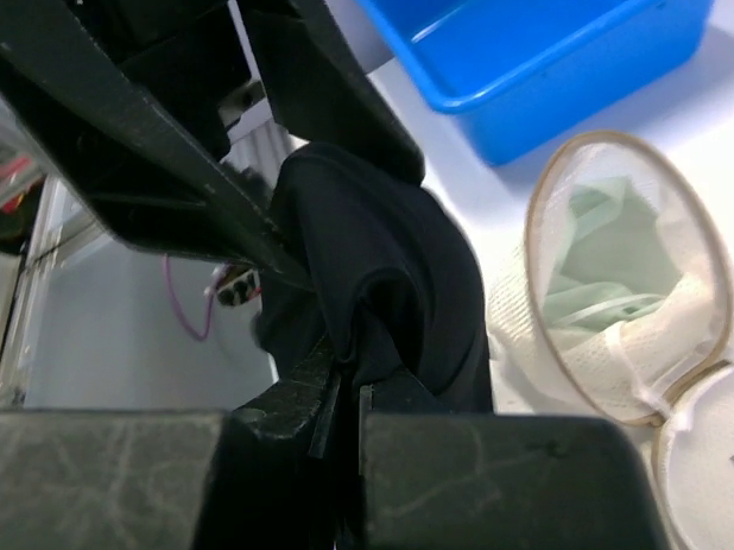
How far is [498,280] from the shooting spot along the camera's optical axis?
1.361ft

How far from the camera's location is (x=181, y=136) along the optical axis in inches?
4.83

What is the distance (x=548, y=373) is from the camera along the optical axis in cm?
32.1

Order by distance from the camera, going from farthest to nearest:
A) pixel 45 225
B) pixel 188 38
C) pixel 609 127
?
pixel 45 225, pixel 609 127, pixel 188 38

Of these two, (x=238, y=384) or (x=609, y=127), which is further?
(x=238, y=384)

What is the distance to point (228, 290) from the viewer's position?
603 mm

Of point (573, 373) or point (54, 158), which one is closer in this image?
point (54, 158)

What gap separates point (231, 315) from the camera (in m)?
0.592

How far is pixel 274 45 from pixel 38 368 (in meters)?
0.773

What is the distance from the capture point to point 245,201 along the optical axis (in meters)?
0.129

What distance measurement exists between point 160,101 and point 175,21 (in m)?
0.026

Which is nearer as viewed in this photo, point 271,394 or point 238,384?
point 271,394

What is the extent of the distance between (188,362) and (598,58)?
1.832 ft

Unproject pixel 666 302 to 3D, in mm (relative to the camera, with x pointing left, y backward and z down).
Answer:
(-194, -295, 18)

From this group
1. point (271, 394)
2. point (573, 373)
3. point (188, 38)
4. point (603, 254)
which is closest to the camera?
point (271, 394)

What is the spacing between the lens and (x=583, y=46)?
389 millimetres

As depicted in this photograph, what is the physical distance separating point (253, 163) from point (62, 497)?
0.758 metres

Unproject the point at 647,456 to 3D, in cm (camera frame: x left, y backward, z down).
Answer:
(-20.0, -32.6, 13.0)

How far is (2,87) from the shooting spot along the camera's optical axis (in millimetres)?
118

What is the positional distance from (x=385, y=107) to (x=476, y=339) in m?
0.086

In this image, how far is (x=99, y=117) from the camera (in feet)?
0.375

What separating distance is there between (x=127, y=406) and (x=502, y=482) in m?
0.663

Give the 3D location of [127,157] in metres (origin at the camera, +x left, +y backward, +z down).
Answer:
(0.077, -0.150, -0.038)
